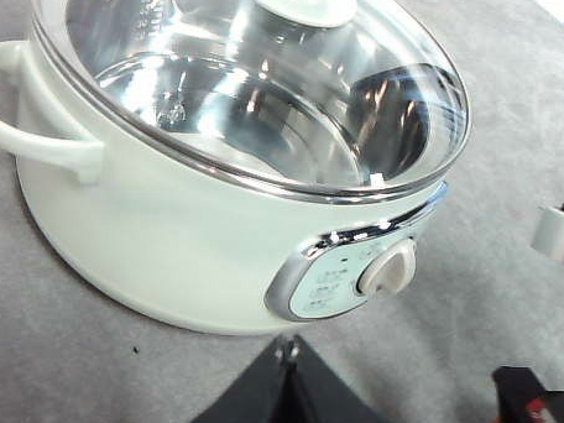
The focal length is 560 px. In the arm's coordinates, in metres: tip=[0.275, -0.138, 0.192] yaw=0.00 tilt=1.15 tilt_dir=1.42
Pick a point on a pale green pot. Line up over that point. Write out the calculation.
Pale green pot: pixel (168, 217)
Going straight down, the gripper lands: below the picture
Offset right in the picture ≈ -0.032 m
Offset up in the picture ≈ 0.107 m
Picture right, in the arm's axes = (cos(yaw), sin(yaw)) = (cos(0.00), sin(0.00)) = (1.000, 0.000)
Picture up, in the arm's axes = (-sin(yaw), cos(yaw)) = (0.000, 1.000)
Move = offset right × picture right + offset up × picture up = -0.032 × (1.000, 0.000) + 0.107 × (0.000, 1.000) = (-0.032, 0.107) m
Target = tip + move = (0.275, -0.138) + (-0.032, 0.107) = (0.243, -0.031) m
Distance to move = √((-0.032)² + 0.107²) = 0.112 m
Lined up to begin with (within 0.02 m)? 0.112 ≥ 0.02, so no
